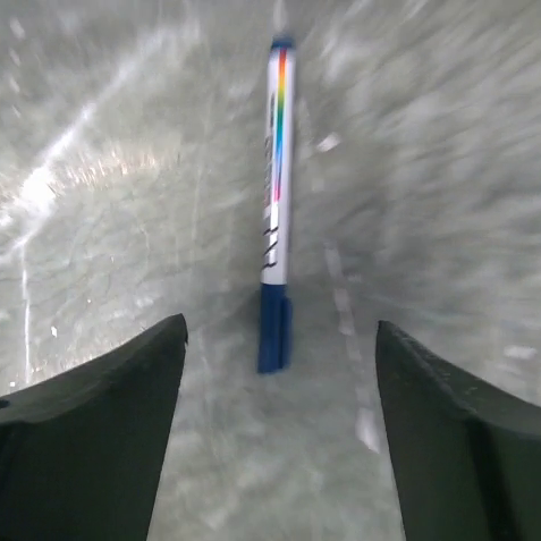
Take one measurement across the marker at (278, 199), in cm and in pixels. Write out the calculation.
Physical span ≈ 14.6 cm
Opposite edges: (273, 371), (284, 35)
Apparent span = √((284 − 273)² + (371 − 35)²) = 336 px
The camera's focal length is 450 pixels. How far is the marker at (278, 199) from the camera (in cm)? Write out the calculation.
Distance from the camera = focal length × physical span ÷ apparent span = 450 × 14.6 ÷ 336 = 19.6 cm
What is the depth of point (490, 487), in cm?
6.1
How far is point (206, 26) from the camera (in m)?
0.178
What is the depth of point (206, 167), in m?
0.187
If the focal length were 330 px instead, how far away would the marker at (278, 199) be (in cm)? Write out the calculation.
Distance from the camera = focal length × physical span ÷ apparent span = 330 × 14.6 ÷ 336 = 14.3 cm
